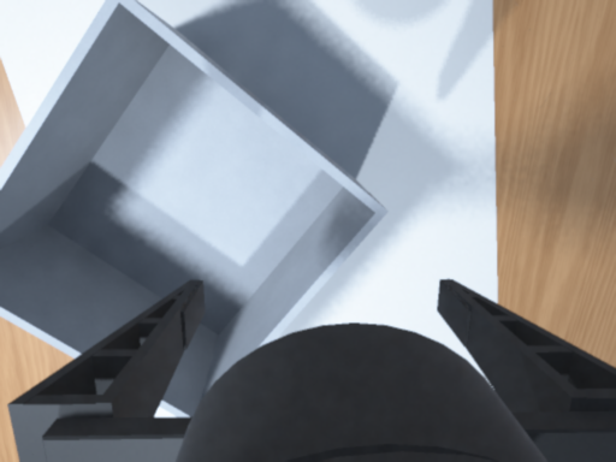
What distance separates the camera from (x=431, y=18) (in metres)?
0.243

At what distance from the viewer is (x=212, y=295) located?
284mm

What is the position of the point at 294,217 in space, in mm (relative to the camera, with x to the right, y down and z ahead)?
(-9, -9, 271)

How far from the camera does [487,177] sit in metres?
0.274

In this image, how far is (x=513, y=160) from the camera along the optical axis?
273 millimetres

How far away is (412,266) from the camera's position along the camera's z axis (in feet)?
0.952

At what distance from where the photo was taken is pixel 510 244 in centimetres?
29.1

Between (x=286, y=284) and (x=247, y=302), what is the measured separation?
6.4cm

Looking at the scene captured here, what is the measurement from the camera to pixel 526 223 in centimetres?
28.7

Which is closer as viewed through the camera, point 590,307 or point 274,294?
point 274,294

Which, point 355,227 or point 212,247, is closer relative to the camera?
point 355,227

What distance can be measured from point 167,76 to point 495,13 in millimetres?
202

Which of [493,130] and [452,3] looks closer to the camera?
[452,3]

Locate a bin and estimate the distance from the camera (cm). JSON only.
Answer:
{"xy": [167, 202], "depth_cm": 26.3}

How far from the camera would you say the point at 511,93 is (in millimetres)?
260

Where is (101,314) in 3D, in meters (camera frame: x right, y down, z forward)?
(-0.118, 0.048, 0.230)

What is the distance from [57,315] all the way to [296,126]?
0.172 m

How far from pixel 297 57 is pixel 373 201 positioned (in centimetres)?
11.6
